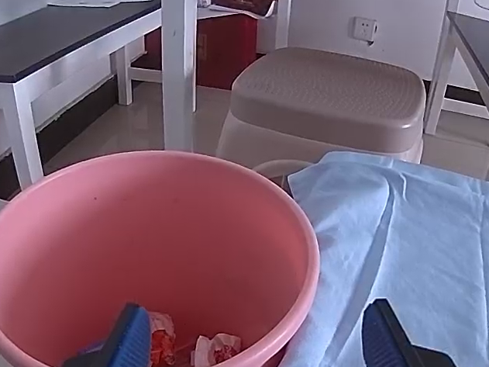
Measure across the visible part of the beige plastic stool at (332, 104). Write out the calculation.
Real size ≈ 28.2 cm
Endpoints: (229, 108), (425, 102)
Size in the image = √((425 - 229)² + (108 - 102)²) = 196 px
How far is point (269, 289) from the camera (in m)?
0.369
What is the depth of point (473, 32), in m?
1.204
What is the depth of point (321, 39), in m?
1.863
